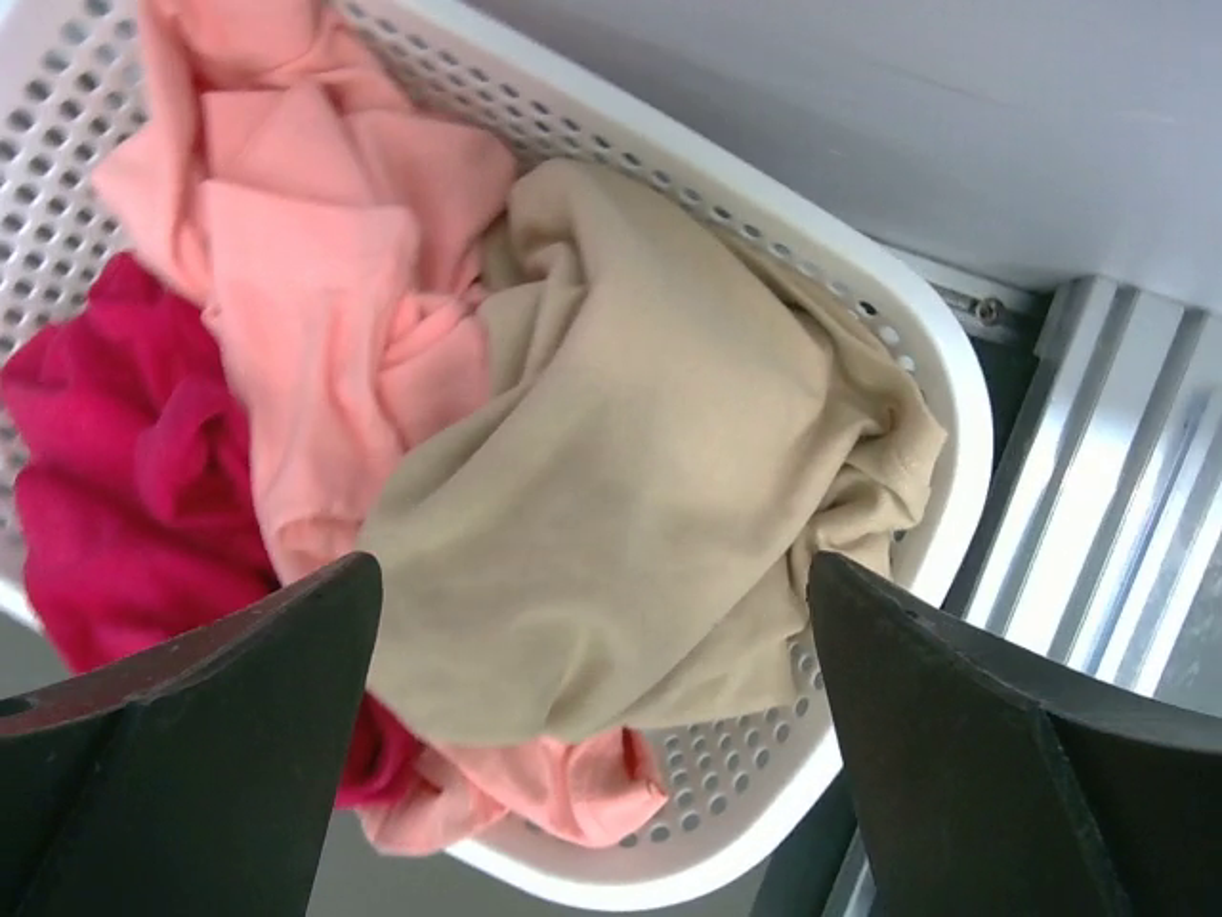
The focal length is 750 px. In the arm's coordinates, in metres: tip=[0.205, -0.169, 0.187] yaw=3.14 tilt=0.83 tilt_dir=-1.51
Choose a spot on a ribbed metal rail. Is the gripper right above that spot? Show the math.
Ribbed metal rail: pixel (1117, 497)
Going straight down, the gripper lands at: (607, 530)
Gap right in the image: about 0.212 m
Gap up in the image: about 0.000 m
Image right, in the arm's axes = (cos(yaw), sin(yaw)) = (cos(3.14), sin(3.14)) = (-1.000, 0.002)
Image up, in the arm's axes = (-sin(yaw), cos(yaw)) = (-0.002, -1.000)
Move = gap right * image right + gap up * image up = 0.212 * (-1.000, 0.002) + 0.000 * (-0.002, -1.000) = (-0.212, 0.000) m
New position = tip + move = (0.205, -0.169) + (-0.212, 0.000) = (-0.007, -0.169) m
Distance to move = sqrt((-0.212)^2 + 0.000^2) = 0.212 m
Lined up (within 0.02 m)? 0.212 >= 0.02, so no
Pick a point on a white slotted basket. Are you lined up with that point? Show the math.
White slotted basket: pixel (961, 449)
Going straight down, the gripper lands at: (607, 530)
Gap right in the image: about 0.108 m
Gap up in the image: about 0.022 m
Image right, in the arm's axes = (cos(yaw), sin(yaw)) = (cos(3.14), sin(3.14)) = (-1.000, 0.002)
Image up, in the arm's axes = (-sin(yaw), cos(yaw)) = (-0.002, -1.000)
Move = gap right * image right + gap up * image up = 0.108 * (-1.000, 0.002) + 0.022 * (-0.002, -1.000) = (-0.108, -0.022) m
New position = tip + move = (0.205, -0.169) + (-0.108, -0.022) = (0.097, -0.191) m
Distance to move = sqrt((-0.108)^2 + (-0.022)^2) = 0.110 m
Lined up (within 0.02 m)? 0.110 >= 0.02, so no
